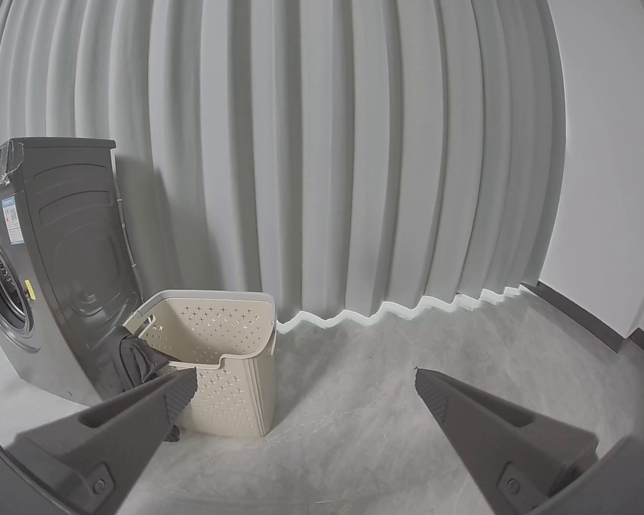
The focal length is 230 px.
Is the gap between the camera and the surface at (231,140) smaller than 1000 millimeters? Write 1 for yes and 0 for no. 1
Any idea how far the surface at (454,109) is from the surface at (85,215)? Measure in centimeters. 140.6
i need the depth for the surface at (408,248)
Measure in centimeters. 106.6
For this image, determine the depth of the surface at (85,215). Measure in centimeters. 48.4
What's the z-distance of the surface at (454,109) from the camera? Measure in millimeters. 828
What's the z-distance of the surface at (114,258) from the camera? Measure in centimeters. 62.2
